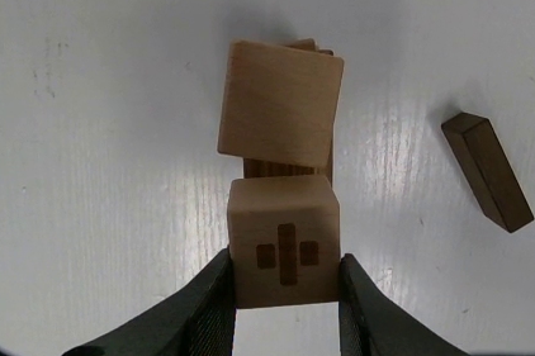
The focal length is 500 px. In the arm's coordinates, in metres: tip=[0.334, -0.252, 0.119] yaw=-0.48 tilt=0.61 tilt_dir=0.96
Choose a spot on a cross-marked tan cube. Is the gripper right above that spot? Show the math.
Cross-marked tan cube: at (284, 237)
Spot straight below the gripper: (289, 260)
Error right in the picture: about -0.001 m
Error up in the picture: about 0.013 m
Picture right, in the arm's axes = (cos(yaw), sin(yaw)) = (cos(-0.48), sin(-0.48)) = (0.887, -0.462)
Picture up, in the arm's axes = (-sin(yaw), cos(yaw)) = (0.462, 0.887)
Move = error right * picture right + error up * picture up = -0.001 * (0.887, -0.462) + 0.013 * (0.462, 0.887) = (0.005, 0.012) m
Goal = tip + move = (0.334, -0.252) + (0.005, 0.012) = (0.339, -0.240) m
Length of the move = sqrt(0.005^2 + 0.012^2) = 0.013 m
Lined up (within 0.02 m)? 0.013 < 0.02, so yes
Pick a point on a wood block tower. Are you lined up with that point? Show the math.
Wood block tower: at (280, 104)
Spot straight below the gripper: (289, 260)
Error right in the picture: about -0.002 m
Error up in the picture: about 0.047 m
Picture right, in the arm's axes = (cos(yaw), sin(yaw)) = (cos(-0.48), sin(-0.48)) = (0.887, -0.462)
Picture up, in the arm's axes = (-sin(yaw), cos(yaw)) = (0.462, 0.887)
Move = error right * picture right + error up * picture up = -0.002 * (0.887, -0.462) + 0.047 * (0.462, 0.887) = (0.020, 0.043) m
Goal = tip + move = (0.334, -0.252) + (0.020, 0.043) = (0.354, -0.209) m
Length of the move = sqrt(0.020^2 + 0.043^2) = 0.047 m
Lined up (within 0.02 m)? 0.047 >= 0.02, so no
